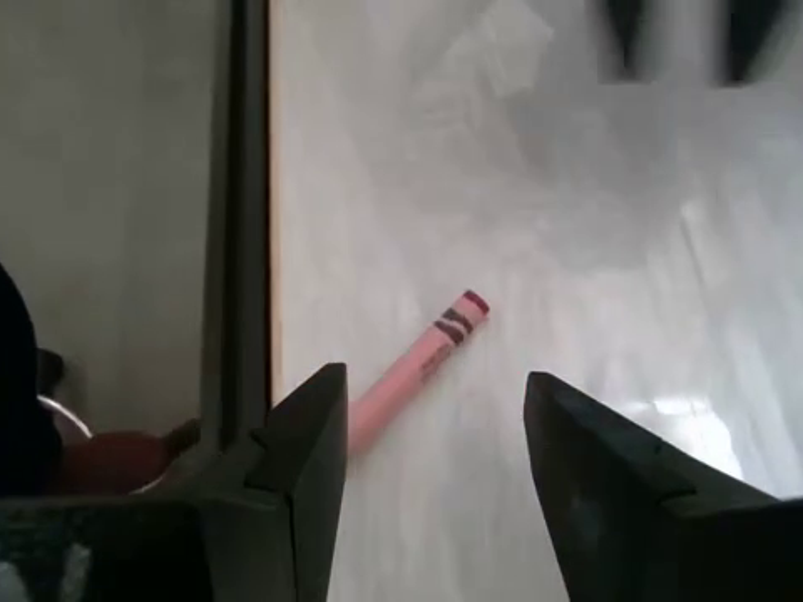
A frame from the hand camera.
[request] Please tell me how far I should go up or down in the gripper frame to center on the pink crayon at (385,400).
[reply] 0.028 metres down
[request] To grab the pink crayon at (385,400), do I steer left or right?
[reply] left
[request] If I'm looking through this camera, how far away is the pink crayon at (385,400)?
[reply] approx. 0.161 metres
